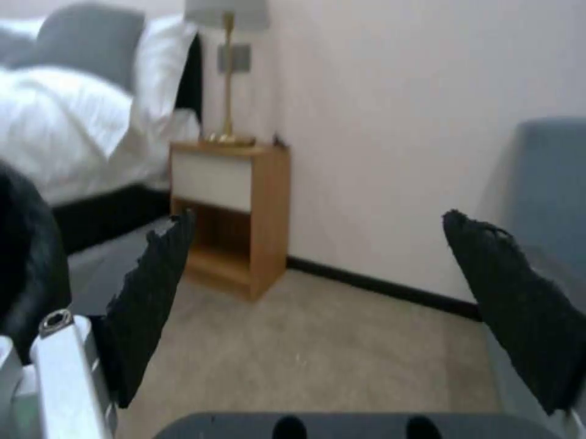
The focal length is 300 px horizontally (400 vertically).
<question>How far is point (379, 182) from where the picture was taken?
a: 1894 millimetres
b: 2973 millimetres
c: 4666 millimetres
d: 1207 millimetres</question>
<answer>d: 1207 millimetres</answer>
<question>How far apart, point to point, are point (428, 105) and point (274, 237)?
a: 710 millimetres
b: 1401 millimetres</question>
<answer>a: 710 millimetres</answer>
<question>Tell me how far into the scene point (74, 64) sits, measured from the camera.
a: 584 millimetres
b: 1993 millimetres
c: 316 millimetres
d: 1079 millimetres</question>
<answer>d: 1079 millimetres</answer>
